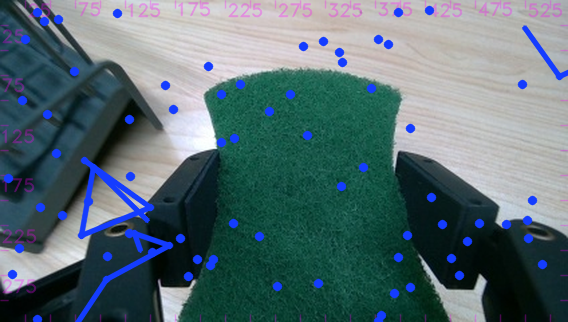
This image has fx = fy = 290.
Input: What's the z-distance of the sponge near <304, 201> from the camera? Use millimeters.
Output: 87
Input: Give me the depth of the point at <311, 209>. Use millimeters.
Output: 86
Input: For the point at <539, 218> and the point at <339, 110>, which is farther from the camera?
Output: point at <539, 218>
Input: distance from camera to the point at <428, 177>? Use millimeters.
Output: 80
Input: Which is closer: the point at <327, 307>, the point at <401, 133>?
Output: point at <327, 307>
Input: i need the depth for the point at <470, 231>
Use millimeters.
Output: 68
